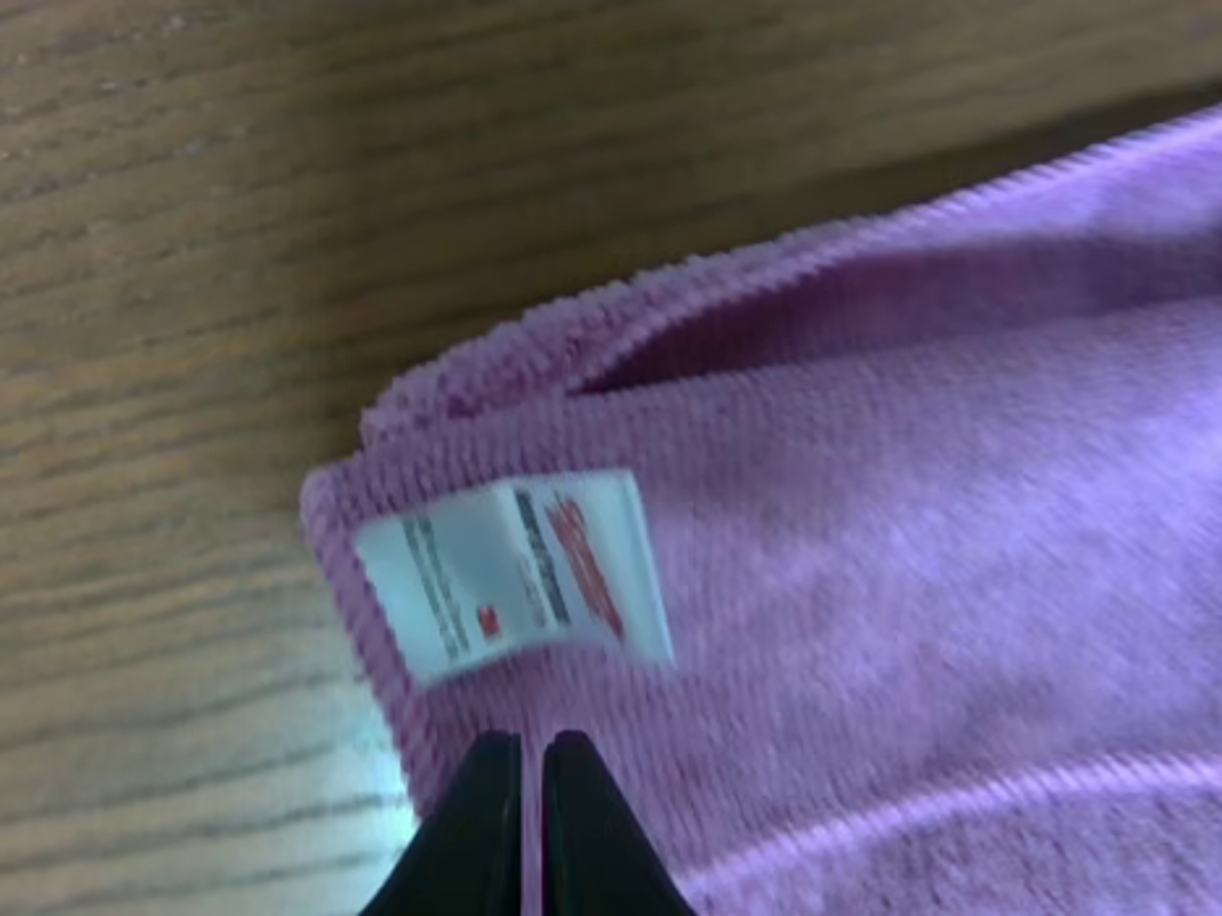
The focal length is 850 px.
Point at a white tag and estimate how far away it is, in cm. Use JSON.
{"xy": [511, 566], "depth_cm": 11.4}
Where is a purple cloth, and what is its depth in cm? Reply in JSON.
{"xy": [972, 414], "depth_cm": 11.4}
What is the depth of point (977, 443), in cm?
11.4
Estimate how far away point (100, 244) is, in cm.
12.6
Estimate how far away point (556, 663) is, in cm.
11.8
